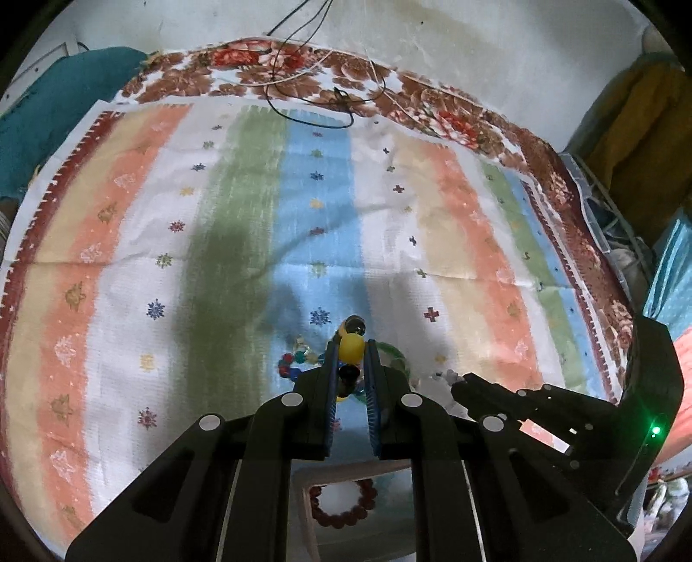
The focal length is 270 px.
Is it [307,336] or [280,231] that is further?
[280,231]

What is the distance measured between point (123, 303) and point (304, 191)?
0.286 m

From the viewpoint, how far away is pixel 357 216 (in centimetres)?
37.0

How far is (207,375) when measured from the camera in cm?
22.0

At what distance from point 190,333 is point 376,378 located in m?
0.224

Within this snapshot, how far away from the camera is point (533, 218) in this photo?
0.605 meters

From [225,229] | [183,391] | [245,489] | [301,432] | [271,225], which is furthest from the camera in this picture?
[271,225]

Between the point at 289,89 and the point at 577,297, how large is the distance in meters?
0.905

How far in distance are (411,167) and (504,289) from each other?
0.294 metres

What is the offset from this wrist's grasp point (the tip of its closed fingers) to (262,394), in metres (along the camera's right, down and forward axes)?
(-0.084, 0.070, 0.101)

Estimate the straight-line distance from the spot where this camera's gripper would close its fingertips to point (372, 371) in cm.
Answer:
3.7

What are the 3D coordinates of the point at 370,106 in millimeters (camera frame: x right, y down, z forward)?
(49, -449, 559)

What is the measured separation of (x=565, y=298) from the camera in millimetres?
488

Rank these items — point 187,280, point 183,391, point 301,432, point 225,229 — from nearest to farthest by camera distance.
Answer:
point 301,432, point 183,391, point 187,280, point 225,229

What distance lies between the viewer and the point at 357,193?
15.72 inches

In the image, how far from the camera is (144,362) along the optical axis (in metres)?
0.199

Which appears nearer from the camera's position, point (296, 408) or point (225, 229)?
point (296, 408)

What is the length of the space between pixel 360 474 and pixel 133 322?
0.266 m

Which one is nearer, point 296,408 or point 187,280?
point 296,408

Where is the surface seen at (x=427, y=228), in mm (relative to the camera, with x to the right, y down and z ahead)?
(123, -91, 407)

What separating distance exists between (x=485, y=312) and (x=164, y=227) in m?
0.467

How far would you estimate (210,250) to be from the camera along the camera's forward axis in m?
0.282

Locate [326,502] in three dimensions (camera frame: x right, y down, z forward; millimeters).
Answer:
(-23, 210, 194)

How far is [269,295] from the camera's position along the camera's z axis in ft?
0.927

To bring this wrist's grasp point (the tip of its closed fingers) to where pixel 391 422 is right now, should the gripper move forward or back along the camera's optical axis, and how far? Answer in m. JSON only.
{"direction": "back", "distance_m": 0.061}

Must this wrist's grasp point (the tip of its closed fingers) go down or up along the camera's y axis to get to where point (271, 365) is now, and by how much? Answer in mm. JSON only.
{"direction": "down", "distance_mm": 45}

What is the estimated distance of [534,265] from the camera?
0.494m
